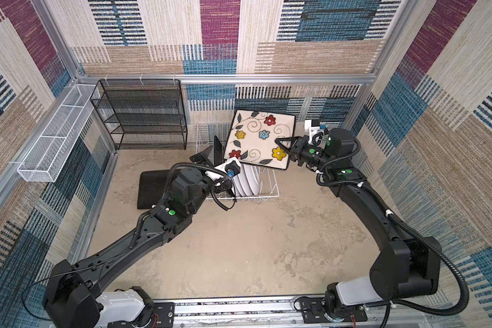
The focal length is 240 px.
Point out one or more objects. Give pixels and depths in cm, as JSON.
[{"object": "black mesh shelf rack", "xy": [141, 114], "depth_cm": 111.7}]
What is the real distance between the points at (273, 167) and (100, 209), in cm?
76.5
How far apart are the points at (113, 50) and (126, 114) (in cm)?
30.8
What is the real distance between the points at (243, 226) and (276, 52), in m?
0.691
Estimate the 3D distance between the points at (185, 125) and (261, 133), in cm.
45.7
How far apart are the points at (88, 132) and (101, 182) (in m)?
0.249
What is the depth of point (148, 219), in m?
0.534
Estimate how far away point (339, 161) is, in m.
0.613
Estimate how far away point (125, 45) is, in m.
0.865
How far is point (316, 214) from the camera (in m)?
0.974
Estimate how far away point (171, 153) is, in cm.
120.9
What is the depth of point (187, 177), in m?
0.542
